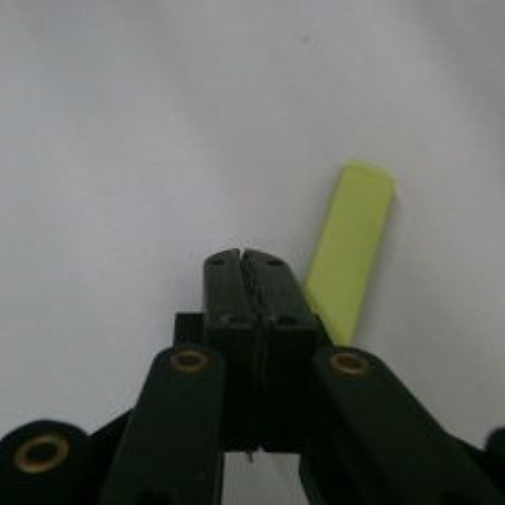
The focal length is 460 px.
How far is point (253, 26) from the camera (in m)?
0.144
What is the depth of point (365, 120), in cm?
13.2
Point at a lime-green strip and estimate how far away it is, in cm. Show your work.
Position in the image: (339, 270)
Endpoints: (318, 244), (373, 259)
Size in pixels = √((373 - 318)² + (259 - 244)²) = 57 px
True size ≈ 1.4 cm
Distance = focal length · true size / size in pixels = 460 · 1.4 / 57 = 11.3 cm
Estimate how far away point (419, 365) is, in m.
0.110
